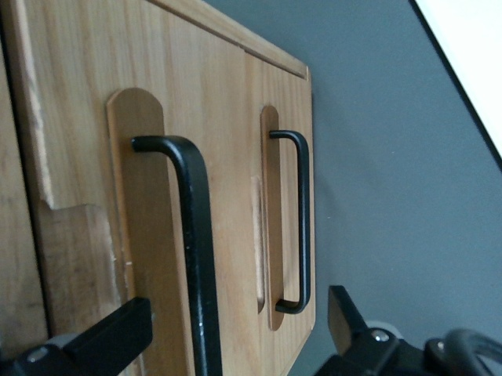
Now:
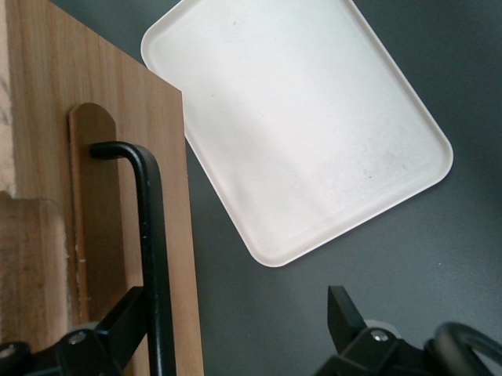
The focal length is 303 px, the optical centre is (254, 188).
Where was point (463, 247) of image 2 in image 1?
out of view
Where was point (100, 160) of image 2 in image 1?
moved
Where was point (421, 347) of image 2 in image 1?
on the gripper
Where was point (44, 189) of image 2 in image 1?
moved
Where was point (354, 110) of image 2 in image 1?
out of view
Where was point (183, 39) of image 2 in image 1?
out of view
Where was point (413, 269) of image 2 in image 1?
out of view
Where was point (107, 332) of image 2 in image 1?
on the gripper
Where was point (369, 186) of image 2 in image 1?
out of view
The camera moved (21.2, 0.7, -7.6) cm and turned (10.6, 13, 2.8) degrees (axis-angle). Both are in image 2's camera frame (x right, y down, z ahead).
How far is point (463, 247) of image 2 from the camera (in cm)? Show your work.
Match in image 1: out of view, so can't triangulate
Estimated depth: about 34.0 cm
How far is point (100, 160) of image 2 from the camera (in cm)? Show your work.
Match in image 1: it moved, so can't triangulate
Estimated depth: about 15.4 cm
